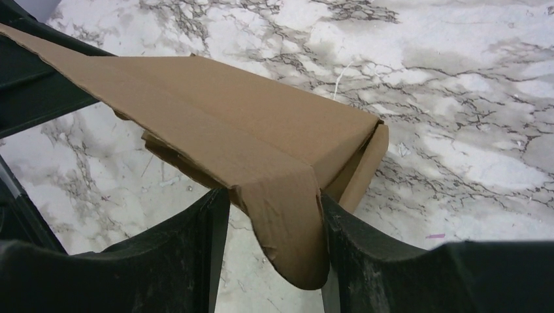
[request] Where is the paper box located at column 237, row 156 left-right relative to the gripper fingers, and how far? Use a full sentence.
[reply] The left/right displacement of the paper box located at column 237, row 156 relative to the tool tip is 11 millimeters to the left.
